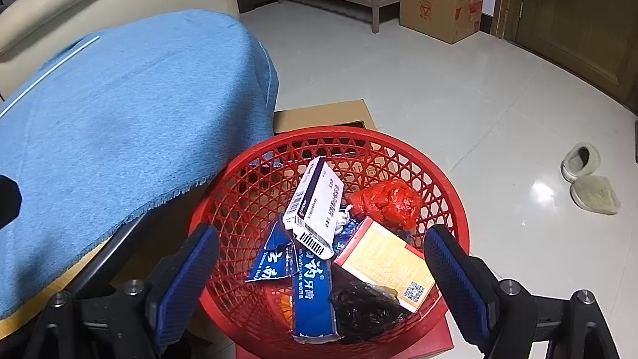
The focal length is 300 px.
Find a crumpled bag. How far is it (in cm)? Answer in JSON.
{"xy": [387, 196], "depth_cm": 29.4}
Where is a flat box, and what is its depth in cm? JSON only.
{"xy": [440, 339], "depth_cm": 25.4}
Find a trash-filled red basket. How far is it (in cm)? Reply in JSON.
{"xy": [242, 184], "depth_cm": 31.1}
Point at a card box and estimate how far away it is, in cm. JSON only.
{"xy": [382, 259], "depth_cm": 22.4}
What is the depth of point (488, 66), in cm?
148.9
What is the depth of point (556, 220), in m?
0.754
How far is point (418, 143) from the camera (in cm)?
110.1
